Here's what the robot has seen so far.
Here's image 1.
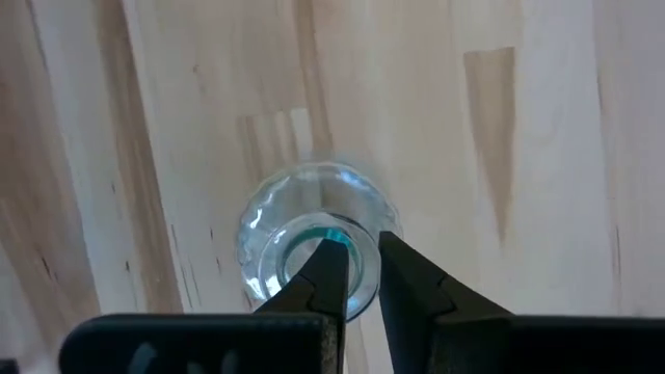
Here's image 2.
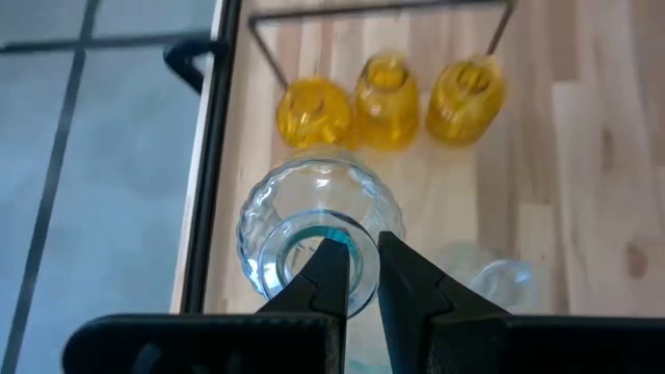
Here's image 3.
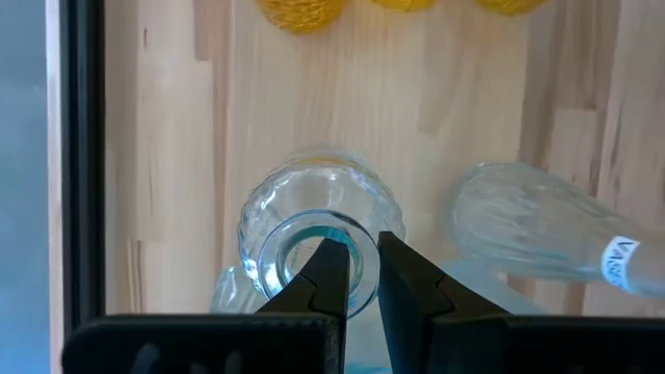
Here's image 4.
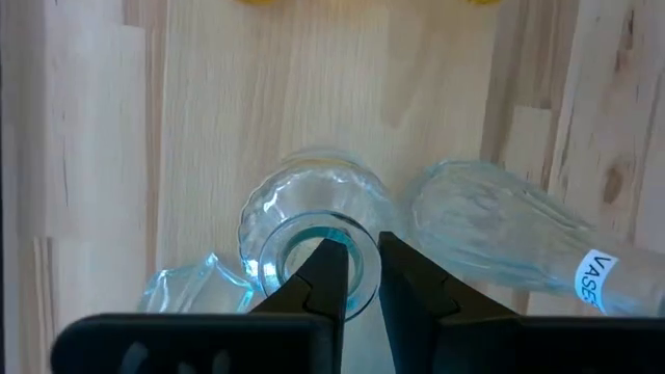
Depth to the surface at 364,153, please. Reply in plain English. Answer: The surface at 364,153 is at a depth of 0.209m.
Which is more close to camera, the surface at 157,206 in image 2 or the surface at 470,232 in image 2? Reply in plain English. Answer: Between the surface at 470,232 in image 2 and the surface at 157,206 in image 2, the nearer to the camera turns out to be the surface at 470,232 in image 2.
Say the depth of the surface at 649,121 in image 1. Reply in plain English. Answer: In camera coordinates, the surface at 649,121 in image 1 has a depth of 0.206m.
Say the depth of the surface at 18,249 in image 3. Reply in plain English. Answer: As far as I can tell, the surface at 18,249 in image 3 is 0.273m from the camera.
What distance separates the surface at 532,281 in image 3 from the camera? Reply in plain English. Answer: In camera coordinates, the surface at 532,281 in image 3 has a depth of 0.286m.
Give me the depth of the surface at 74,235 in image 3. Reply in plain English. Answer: The depth of the surface at 74,235 in image 3 is 0.256m.
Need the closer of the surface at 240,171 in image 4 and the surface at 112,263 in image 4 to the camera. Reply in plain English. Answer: Between the surface at 240,171 in image 4 and the surface at 112,263 in image 4, the lens is nearest to the surface at 240,171 in image 4.
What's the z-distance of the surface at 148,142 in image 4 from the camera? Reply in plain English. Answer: The distance between the lens and the surface at 148,142 in image 4 is 0.228m.
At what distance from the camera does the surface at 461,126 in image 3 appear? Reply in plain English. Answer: The range from the camera to the surface at 461,126 in image 3 is 0.227m.
